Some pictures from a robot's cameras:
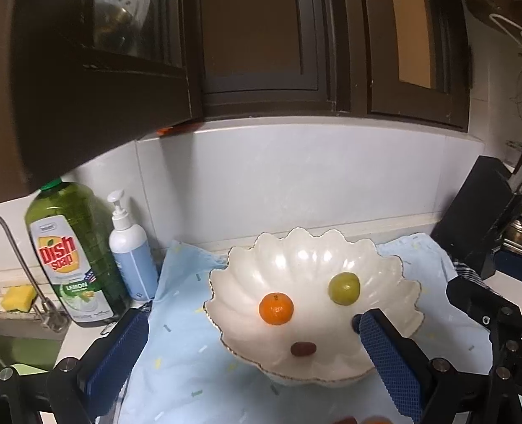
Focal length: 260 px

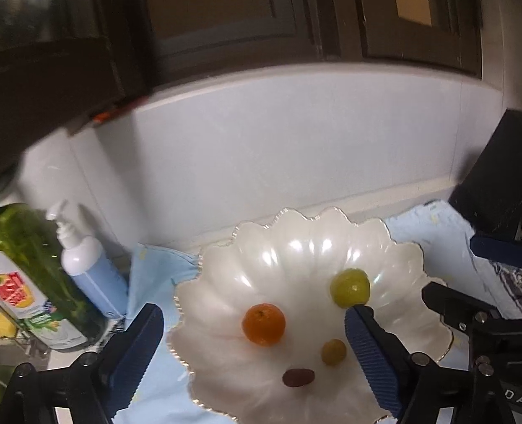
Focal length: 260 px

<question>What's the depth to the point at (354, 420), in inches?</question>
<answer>6</answer>
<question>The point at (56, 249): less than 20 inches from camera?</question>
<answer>yes</answer>
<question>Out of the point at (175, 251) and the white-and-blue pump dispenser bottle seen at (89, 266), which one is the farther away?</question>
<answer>point at (175, 251)</answer>
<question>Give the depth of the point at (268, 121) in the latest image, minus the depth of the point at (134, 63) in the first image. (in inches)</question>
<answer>5</answer>
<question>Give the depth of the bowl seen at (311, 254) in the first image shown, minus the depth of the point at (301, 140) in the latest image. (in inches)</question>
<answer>4</answer>
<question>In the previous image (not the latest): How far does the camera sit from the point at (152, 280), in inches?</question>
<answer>14</answer>
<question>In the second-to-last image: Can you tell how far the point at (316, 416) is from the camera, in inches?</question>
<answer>8</answer>
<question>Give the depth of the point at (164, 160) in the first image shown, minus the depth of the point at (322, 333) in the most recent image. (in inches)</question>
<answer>4</answer>
